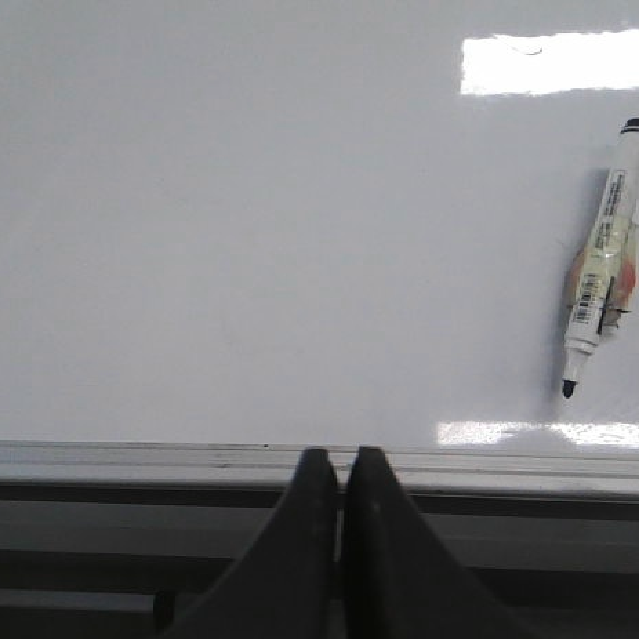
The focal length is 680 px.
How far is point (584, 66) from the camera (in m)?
0.361
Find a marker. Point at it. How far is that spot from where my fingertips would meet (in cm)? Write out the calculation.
Where the fingertips would meet: at (339, 497), depth ≈ 11.6 cm
Marker: at (603, 272), depth ≈ 30.9 cm
Ahead = object depth - fingertip depth = 30.9 - 11.6 = 19.3 cm
Right of the fingertips ≈ 11.9 cm
Down from the fingertips ≈ -4.7 cm
Total distance = √(ahead² + right² + down²) = √(19.3² + 11.9² + (-4.7)²) = 23.2 cm
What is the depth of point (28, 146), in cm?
36.8
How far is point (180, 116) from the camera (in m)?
0.368
